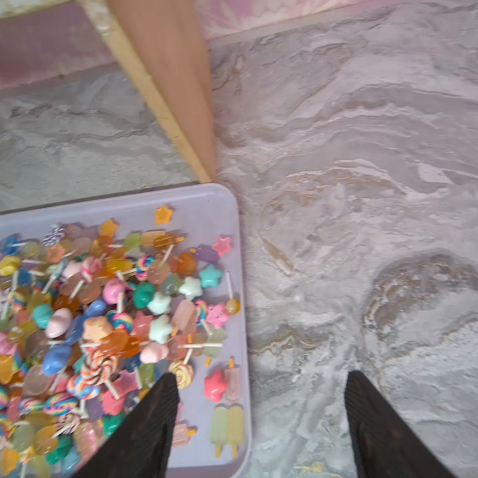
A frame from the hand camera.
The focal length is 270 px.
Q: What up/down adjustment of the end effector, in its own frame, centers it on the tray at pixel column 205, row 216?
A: Go 3.4 centimeters down.
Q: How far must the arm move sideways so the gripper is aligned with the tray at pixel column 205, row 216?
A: About 6.2 centimeters to the left.
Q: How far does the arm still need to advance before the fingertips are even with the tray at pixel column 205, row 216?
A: The tray at pixel column 205, row 216: 22.6 centimeters.
